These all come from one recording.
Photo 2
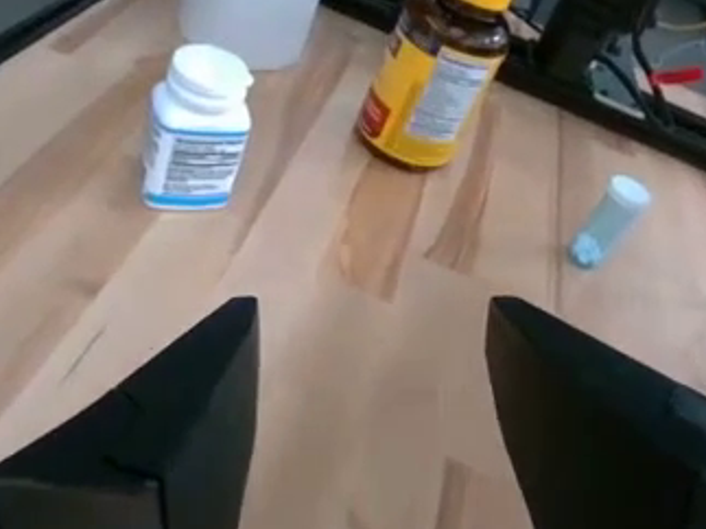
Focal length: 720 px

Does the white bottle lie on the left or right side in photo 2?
left
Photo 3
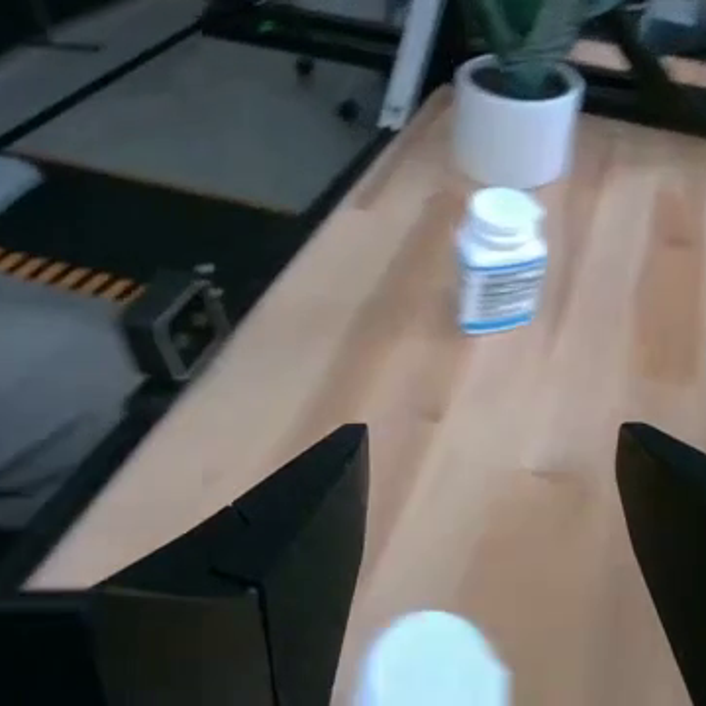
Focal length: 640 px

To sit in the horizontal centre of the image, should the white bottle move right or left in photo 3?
left
